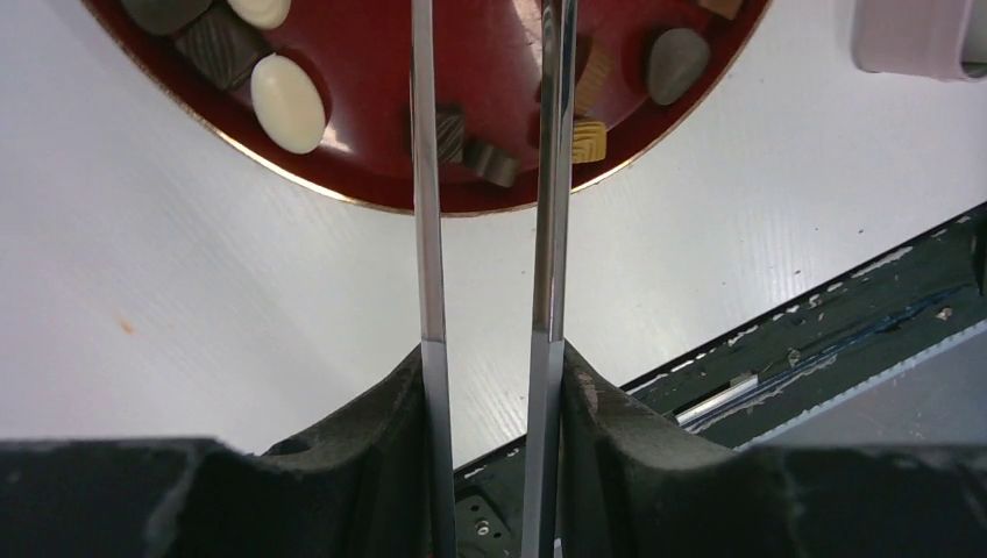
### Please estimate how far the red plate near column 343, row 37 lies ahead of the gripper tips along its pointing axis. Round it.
14 cm

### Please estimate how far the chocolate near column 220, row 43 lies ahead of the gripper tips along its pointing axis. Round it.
12 cm

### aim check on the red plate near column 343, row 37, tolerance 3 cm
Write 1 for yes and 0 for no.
0

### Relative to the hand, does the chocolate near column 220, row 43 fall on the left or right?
left

